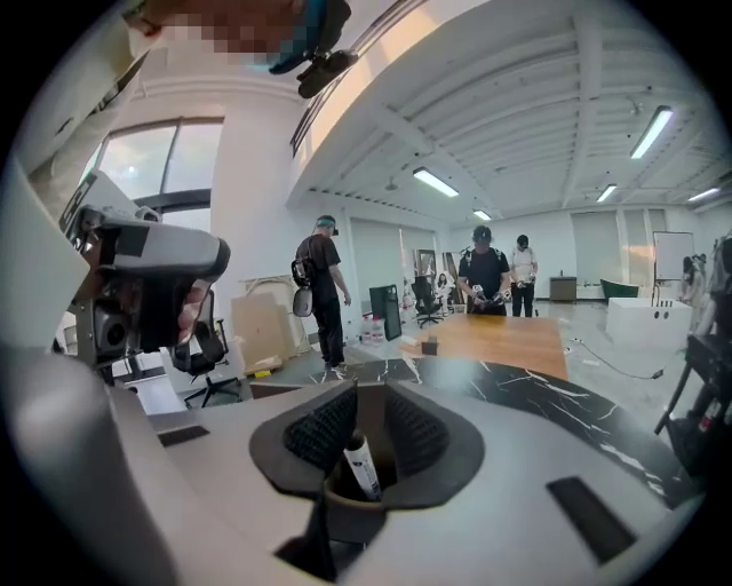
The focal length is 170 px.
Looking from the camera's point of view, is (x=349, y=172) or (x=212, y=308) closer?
(x=212, y=308)

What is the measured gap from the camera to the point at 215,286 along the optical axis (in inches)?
83.54

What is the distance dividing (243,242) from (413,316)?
12.768 ft

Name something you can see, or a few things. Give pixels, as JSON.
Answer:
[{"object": "white marker", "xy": [363, 464]}]

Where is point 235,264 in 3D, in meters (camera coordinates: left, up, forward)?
(2.079, 0.422, 2.285)

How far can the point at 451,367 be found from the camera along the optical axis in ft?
1.381

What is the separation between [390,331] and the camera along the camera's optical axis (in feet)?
11.334

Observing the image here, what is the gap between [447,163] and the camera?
2.208 meters

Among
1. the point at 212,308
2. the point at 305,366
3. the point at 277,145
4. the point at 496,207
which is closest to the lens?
the point at 212,308

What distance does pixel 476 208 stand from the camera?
4411 millimetres

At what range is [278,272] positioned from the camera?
8.847ft

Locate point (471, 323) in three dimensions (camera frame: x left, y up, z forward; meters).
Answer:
(-0.950, -0.289, 1.440)

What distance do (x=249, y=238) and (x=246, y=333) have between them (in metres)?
1.491

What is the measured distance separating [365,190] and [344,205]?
54.2 centimetres

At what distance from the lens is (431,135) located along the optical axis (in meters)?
1.695

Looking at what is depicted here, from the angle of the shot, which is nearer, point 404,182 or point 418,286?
point 404,182

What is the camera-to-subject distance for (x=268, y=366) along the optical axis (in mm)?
2028

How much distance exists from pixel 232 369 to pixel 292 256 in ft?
6.488
